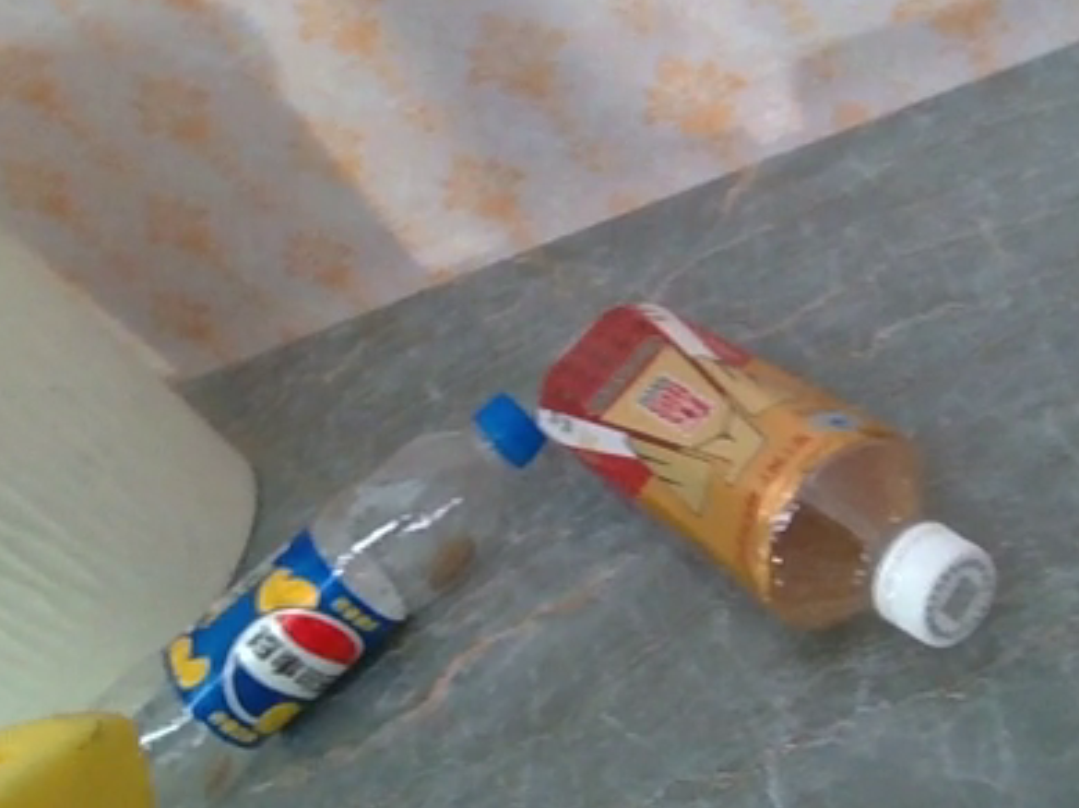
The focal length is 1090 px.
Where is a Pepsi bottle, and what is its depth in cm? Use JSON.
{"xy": [397, 538], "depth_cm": 43.4}
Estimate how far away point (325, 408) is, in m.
0.635
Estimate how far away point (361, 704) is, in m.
0.441
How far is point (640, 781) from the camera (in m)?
0.344
